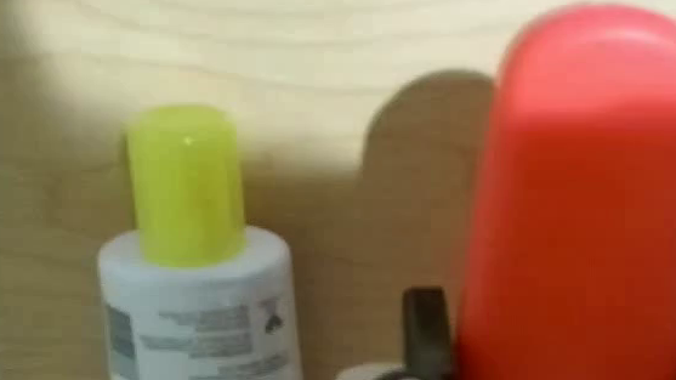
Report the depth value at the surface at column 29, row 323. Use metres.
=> About 0.215m.
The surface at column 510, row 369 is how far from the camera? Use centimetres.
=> About 14.8cm from the camera.
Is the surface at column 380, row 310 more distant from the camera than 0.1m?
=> yes
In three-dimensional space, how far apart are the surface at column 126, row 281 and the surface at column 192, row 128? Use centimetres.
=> About 3.4cm.
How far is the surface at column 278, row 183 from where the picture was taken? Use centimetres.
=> Around 20.4cm.
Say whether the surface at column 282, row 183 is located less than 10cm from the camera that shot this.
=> no
